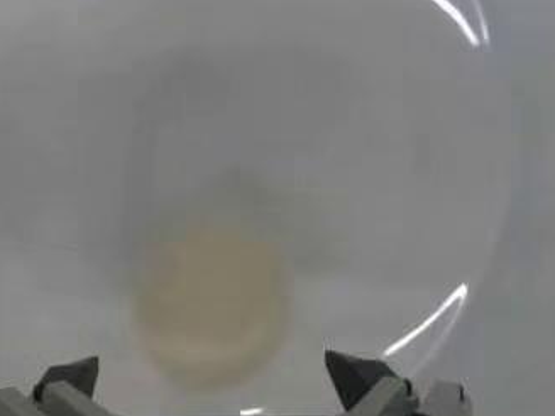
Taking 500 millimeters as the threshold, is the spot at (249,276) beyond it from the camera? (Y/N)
N.
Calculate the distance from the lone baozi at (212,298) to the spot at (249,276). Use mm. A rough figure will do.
23 millimeters.
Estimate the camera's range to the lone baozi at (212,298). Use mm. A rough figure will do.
287 millimeters.
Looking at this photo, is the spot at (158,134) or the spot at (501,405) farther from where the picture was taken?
The spot at (501,405).
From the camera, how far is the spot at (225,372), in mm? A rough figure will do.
290 millimeters.
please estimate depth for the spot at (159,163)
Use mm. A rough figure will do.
274 millimeters.
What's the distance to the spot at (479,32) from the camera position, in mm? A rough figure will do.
328 millimeters.
